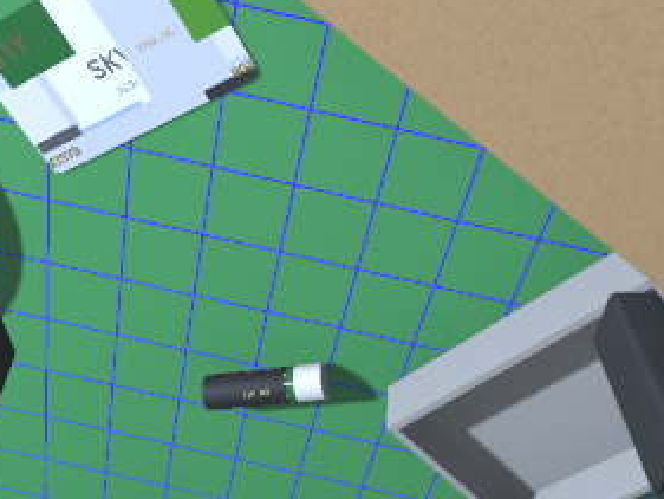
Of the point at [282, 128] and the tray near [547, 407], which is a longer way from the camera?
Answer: The tray near [547, 407].
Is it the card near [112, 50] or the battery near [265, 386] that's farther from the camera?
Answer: The battery.
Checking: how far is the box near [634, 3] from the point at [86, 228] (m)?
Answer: Around 0.199 m.
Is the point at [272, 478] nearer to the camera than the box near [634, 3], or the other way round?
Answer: The box near [634, 3].
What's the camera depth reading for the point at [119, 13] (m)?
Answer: Around 0.224 m.
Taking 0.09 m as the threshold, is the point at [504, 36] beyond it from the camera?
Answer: Yep.
